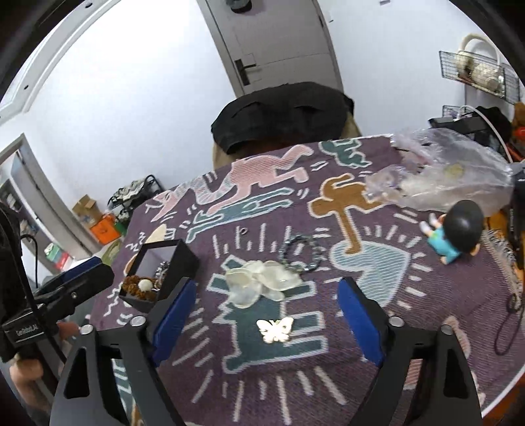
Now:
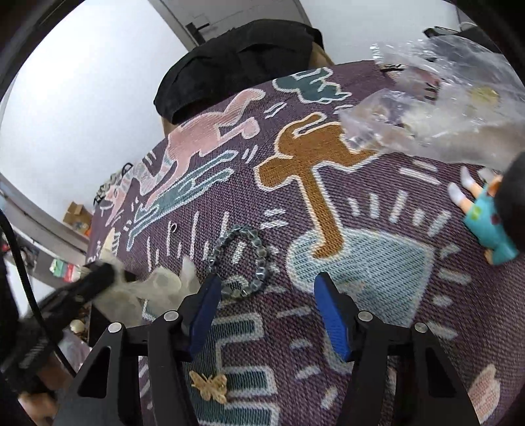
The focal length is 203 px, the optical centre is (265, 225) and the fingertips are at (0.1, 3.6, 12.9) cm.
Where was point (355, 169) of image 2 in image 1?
[369, 212]
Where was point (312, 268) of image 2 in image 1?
[344, 258]
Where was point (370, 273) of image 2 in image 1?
[375, 262]
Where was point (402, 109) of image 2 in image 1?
[401, 179]
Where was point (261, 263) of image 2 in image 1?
[316, 254]
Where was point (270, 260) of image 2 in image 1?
[320, 254]
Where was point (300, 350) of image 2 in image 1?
[338, 300]
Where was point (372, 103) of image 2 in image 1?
[384, 173]
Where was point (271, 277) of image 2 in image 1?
[320, 262]
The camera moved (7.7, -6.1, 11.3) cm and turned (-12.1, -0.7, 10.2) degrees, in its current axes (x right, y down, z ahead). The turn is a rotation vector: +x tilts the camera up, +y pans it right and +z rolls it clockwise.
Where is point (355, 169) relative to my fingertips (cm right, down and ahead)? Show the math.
Match in image 1: (369, 212)
Lens distortion: large, but it mostly cancels out here
With the camera's turn undone = (369, 212) rotated by (12.1, 0.7, -10.2) degrees = (369, 148)
Disparity in y = 148 - 169 = -21 px
Pixels from centre = 148 - 225 = -77 px
Depth = (focal length * move down - pixels from centre * move ahead) / disparity = (203 * (-6.1) - (-77) * 11.3) / (-21) = (-1238.3 - (-870.1)) / (-21) = -368.2 / (-21) = 17.5 cm
Right of the camera ~ 8.6 cm
Down from the camera ~ -5.4 cm
Offset = (right, down, depth) - fingertips = (8.6, -5.4, 17.5) - (0.1, 3.6, 12.9) = (8.5, -9.0, 4.6) cm
Between the fingers? no
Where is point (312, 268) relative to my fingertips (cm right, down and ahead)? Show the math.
Match in image 1: (344, 258)
Lens distortion: small
With the camera's turn undone = (344, 258) rotated by (12.1, 0.7, -10.2) degrees = (347, 200)
Disparity in y = 200 - 268 = -68 px
Pixels from centre = 200 - 225 = -25 px
Depth = (focal length * move down - pixels from centre * move ahead) / disparity = (203 * (-6.1) - (-25) * 11.3) / (-68) = (-1238.3 - (-282.5)) / (-68) = -955.8 / (-68) = 14.1 cm
Right of the camera ~ 3.4 cm
Down from the camera ~ 3.1 cm
Offset = (right, down, depth) - fingertips = (3.4, 3.1, 14.1) - (0.1, 3.6, 12.9) = (3.3, -0.5, 1.2) cm
Between the fingers? maybe
